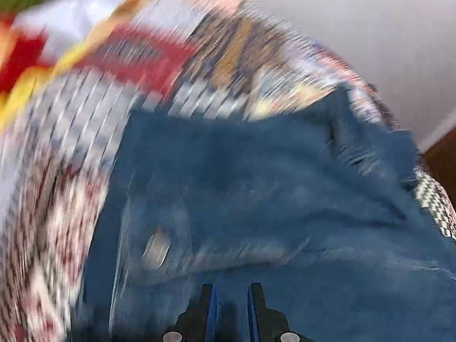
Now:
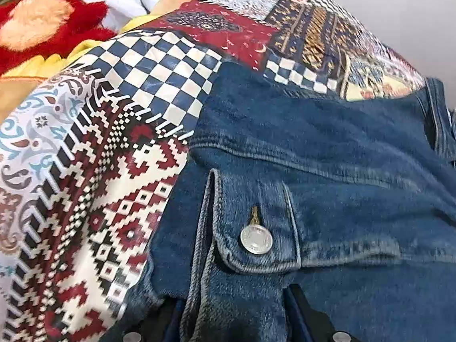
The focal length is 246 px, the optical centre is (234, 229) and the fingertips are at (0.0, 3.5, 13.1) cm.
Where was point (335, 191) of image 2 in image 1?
[224, 209]
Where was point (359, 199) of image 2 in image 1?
[245, 213]
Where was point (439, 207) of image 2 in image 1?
[333, 209]
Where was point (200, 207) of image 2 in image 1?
[115, 236]
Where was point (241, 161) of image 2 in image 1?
[146, 193]
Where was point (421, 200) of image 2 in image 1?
[313, 205]
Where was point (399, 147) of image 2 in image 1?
[294, 159]
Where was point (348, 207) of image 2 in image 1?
[237, 219]
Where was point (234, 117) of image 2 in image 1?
[141, 155]
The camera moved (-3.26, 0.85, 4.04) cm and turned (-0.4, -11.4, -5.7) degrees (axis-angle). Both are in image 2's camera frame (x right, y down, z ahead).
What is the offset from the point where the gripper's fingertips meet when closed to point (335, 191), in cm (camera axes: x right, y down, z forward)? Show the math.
In image 1: (224, 209)
Lens distortion: too large to triangulate
Depth ~ 14.4 cm
Right of the camera ~ 6.3 cm
Down from the camera ~ -2.4 cm
From the fingertips = (right, down, depth) - fingertips = (6.3, -2.4, 14.4) - (0.0, 3.5, 13.1) = (6.3, -5.9, 1.3) cm
Between the fingers? no
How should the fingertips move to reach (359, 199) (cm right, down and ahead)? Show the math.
In image 1: (245, 213)
Lens distortion: too large to triangulate
Depth ~ 14.2 cm
Right of the camera ~ 8.0 cm
Down from the camera ~ -1.9 cm
From the fingertips = (right, down, depth) - fingertips = (8.0, -1.9, 14.2) - (0.0, 3.5, 13.1) = (8.0, -5.4, 1.1) cm
Between the fingers? no
